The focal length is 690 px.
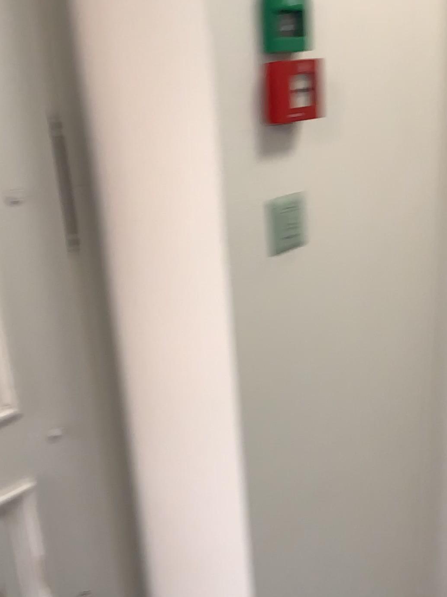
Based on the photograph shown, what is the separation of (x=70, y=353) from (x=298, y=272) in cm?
41

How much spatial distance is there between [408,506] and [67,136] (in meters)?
1.10

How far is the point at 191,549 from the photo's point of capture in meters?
1.36

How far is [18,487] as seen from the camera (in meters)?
1.12

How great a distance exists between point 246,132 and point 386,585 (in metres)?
1.09

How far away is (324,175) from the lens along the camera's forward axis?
116cm

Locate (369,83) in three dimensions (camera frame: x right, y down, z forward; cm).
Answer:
(25, -37, 122)

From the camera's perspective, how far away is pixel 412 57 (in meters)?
1.32

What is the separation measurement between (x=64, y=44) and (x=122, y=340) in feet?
1.62

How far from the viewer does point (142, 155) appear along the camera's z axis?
1130mm

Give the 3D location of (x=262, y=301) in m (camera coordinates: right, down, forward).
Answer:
(0.06, 0.01, 1.10)

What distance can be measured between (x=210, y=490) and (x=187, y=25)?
788mm

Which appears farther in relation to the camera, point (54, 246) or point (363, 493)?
point (363, 493)

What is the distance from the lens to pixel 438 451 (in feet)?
5.57

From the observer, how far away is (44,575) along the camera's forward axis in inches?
47.2

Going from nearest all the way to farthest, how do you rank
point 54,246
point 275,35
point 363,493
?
point 275,35 → point 54,246 → point 363,493

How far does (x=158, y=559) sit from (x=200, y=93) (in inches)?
37.2

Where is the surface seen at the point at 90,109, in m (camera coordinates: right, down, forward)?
(-0.23, -0.32, 1.20)

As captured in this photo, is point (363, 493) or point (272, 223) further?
point (363, 493)

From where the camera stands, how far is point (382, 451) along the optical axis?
1457mm

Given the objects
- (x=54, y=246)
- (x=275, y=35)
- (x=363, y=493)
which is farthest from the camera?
(x=363, y=493)

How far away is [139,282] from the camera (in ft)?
4.01
